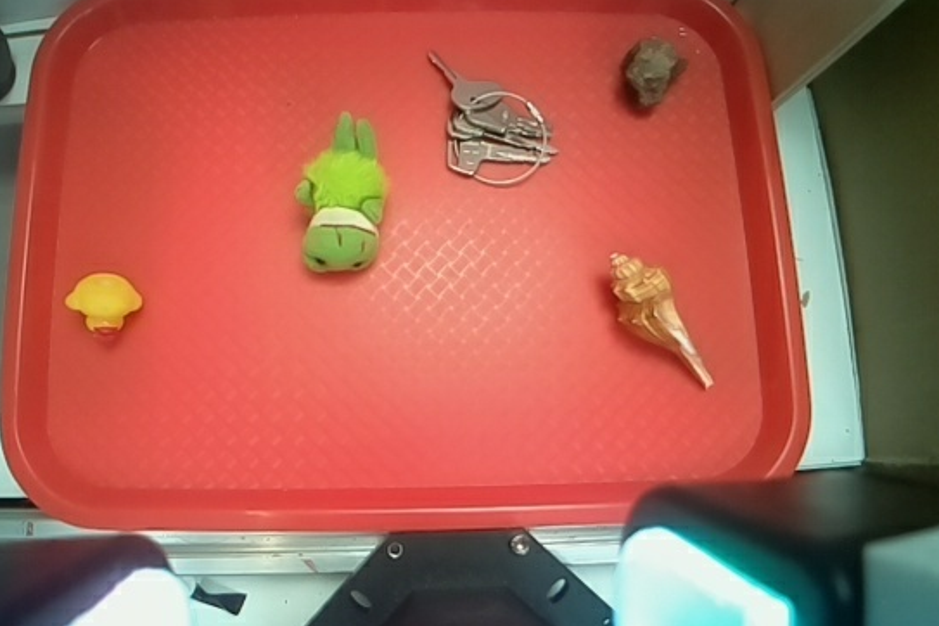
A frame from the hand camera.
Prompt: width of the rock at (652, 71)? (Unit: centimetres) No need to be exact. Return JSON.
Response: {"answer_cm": 3}

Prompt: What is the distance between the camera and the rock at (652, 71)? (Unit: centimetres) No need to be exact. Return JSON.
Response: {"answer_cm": 30}

